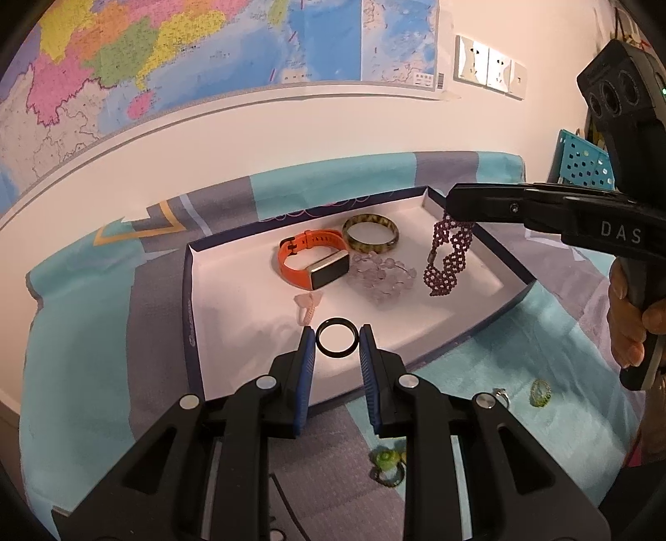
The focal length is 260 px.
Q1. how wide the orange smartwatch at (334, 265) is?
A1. Around 2.7 in

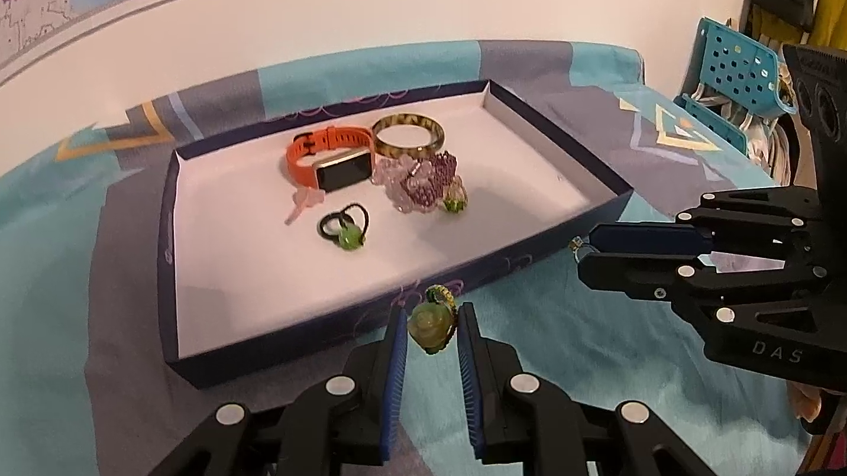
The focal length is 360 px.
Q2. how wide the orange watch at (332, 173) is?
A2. Around 2.4 in

